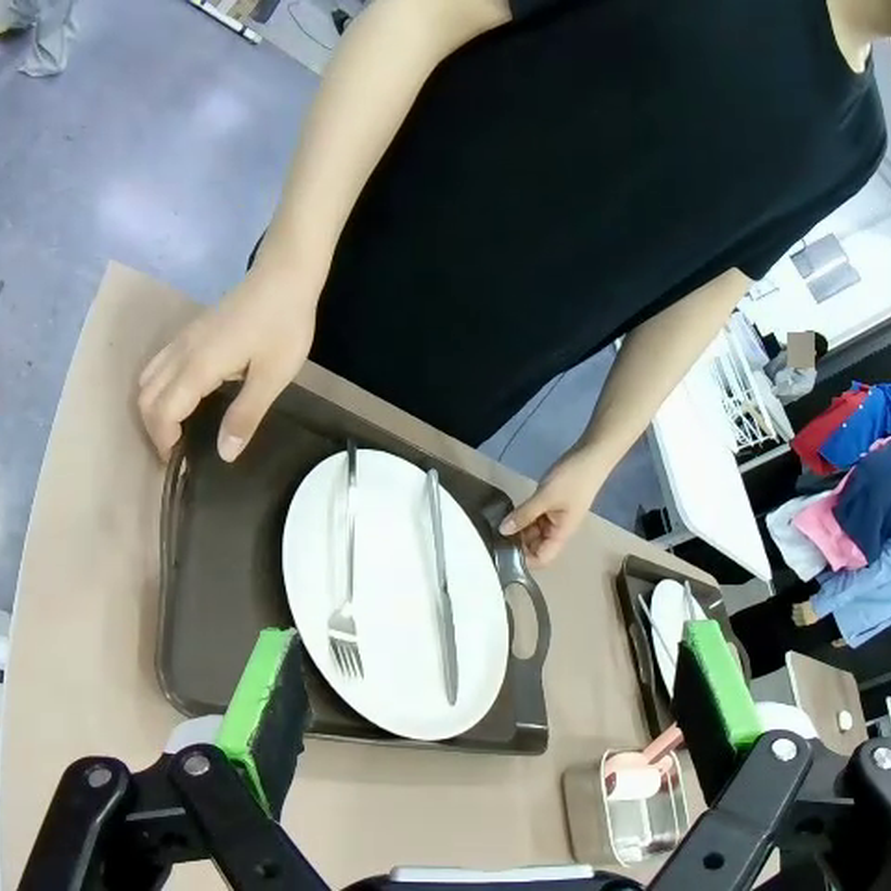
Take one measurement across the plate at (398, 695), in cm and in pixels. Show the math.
Physical size: about 25.6 cm
Edges: (327, 458), (463, 730)
Size in pixels = sqrt((463 - 327)^2 + (730 - 458)^2) = 304 px
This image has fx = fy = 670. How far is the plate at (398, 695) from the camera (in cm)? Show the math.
Depth = focal length * physical size / size in pixels = 670 * 25.6 / 304 = 56.4 cm
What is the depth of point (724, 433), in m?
1.900
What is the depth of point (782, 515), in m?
2.179
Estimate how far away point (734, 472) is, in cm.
179.7
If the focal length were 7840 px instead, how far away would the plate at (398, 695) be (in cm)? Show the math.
Depth = focal length * physical size / size in pixels = 7840 * 25.6 / 304 = 660.2 cm
